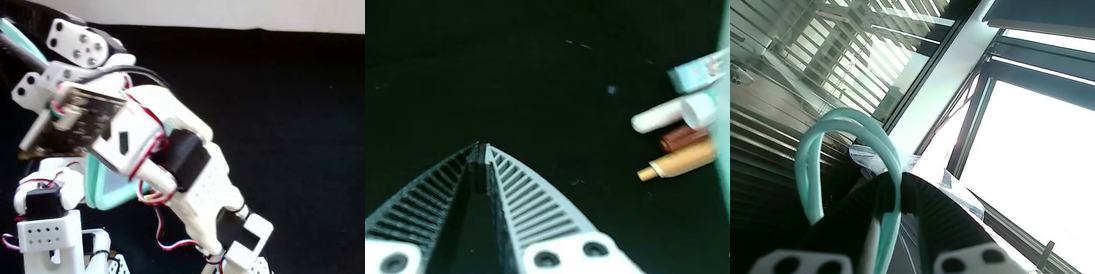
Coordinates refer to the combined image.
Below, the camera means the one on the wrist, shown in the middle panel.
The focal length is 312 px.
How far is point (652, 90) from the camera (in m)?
0.217
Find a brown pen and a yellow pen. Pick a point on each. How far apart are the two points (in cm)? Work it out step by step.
Brown pen: pixel (684, 138), depth ≈ 20.5 cm
Yellow pen: pixel (678, 159), depth ≈ 20.5 cm
Offset across the image ≈ 1.4 cm
Depth offset = 20.5 − 20.5 = 0.0 cm
Total distance = √(offset across the image² + depth offset²) = √(1.4² + 0.0²) = 1.4 cm
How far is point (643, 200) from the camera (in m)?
0.209
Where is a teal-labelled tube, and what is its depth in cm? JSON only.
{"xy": [697, 71], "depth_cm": 20.7}
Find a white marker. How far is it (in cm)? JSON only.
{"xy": [664, 115], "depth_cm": 20.9}
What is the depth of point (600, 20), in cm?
23.0
